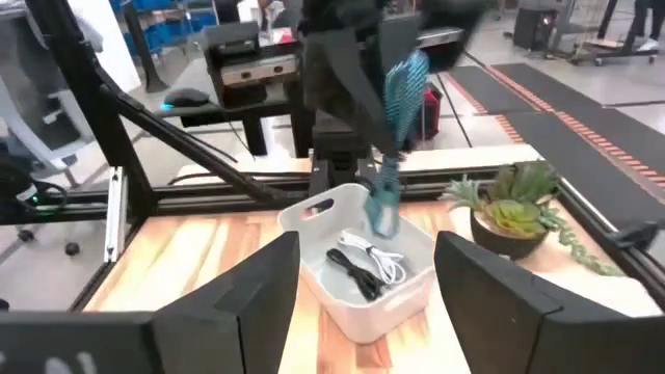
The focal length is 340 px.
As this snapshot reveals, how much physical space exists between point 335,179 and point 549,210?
325 mm

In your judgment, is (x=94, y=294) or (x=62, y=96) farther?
(x=62, y=96)

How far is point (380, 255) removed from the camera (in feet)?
1.564

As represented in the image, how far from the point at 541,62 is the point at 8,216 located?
18.459 ft

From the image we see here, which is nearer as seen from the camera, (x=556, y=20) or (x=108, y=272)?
(x=108, y=272)

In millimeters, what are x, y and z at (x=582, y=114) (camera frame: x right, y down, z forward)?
(2328, -691, 3158)

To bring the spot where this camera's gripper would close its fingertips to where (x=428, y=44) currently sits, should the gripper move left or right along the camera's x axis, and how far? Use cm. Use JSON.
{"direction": "right", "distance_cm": 5.5}

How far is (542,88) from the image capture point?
3826 millimetres

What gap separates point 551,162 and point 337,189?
2545 millimetres

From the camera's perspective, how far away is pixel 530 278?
0.072m

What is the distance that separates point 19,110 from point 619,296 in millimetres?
2045

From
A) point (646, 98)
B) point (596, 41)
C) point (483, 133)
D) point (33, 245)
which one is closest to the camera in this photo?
point (33, 245)

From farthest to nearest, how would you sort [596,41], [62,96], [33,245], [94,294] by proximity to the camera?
[596,41], [33,245], [62,96], [94,294]

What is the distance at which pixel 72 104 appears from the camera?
1.618 m

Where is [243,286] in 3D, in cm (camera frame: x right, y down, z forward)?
(-1.9, 2.0, 6.8)

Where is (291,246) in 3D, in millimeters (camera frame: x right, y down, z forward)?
(-12, 16, 92)

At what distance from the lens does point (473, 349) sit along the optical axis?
0.269 ft

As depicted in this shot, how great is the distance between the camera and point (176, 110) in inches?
34.90

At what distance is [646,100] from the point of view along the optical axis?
3290 mm

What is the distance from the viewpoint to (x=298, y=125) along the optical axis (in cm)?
86.6

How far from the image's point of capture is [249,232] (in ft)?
1.907

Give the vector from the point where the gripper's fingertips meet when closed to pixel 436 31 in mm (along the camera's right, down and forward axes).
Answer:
(62, -131, 132)

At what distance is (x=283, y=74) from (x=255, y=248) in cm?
37.5

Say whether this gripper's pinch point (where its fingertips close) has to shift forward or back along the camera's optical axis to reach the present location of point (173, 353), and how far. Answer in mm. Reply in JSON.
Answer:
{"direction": "back", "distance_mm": 70}

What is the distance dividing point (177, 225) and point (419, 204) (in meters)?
0.441

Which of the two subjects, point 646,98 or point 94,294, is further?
point 646,98

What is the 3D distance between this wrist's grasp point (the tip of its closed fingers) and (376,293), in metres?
0.354
